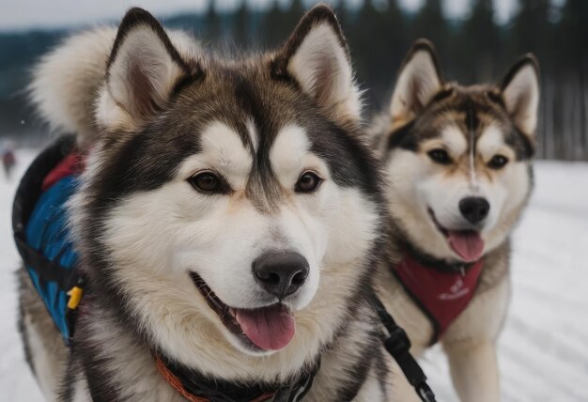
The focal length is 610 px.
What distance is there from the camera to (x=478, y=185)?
123 inches

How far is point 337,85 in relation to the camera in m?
2.09

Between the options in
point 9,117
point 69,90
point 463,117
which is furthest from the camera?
point 9,117

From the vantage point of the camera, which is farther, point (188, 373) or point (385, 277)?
point (385, 277)

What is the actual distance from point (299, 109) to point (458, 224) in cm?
152

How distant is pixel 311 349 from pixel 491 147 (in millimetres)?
1895

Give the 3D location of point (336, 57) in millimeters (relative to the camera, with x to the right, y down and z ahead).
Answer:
(146, -488, 2064)

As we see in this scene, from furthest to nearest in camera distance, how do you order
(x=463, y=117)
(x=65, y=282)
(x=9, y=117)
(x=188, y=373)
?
(x=9, y=117)
(x=463, y=117)
(x=65, y=282)
(x=188, y=373)

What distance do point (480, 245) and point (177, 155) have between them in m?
1.99

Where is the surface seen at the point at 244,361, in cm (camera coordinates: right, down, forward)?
(-14, 47, 178)

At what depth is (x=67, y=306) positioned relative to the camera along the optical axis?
216 centimetres

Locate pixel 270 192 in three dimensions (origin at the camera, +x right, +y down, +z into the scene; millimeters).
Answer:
(-67, -26, 1762)

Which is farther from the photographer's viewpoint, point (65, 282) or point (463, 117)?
point (463, 117)

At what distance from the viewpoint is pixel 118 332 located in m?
1.88

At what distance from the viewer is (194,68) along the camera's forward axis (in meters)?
1.96

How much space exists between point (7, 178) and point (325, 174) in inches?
905

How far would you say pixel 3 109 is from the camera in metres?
64.5

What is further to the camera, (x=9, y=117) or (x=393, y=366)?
(x=9, y=117)

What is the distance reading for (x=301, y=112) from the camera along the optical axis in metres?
1.94

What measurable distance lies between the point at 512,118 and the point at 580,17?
94.8ft

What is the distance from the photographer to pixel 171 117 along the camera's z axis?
1.86 metres

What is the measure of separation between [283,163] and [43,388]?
1772mm

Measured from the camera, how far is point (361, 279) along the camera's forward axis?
6.36ft
